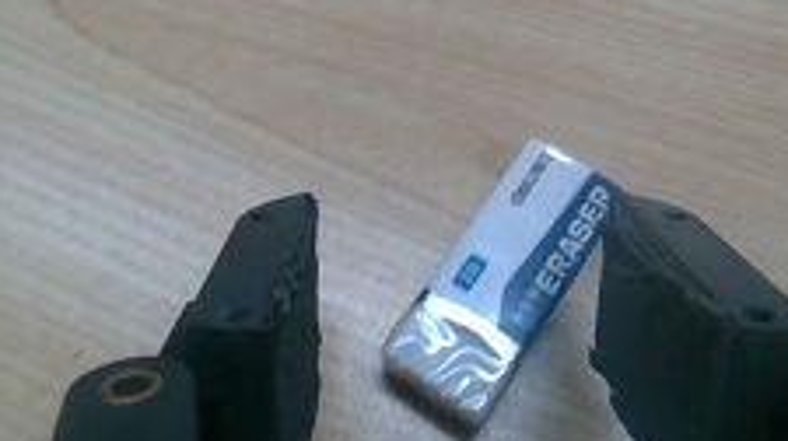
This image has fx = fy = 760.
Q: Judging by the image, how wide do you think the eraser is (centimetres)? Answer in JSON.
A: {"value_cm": 1.7}
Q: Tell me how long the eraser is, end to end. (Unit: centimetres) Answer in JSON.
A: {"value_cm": 4.3}
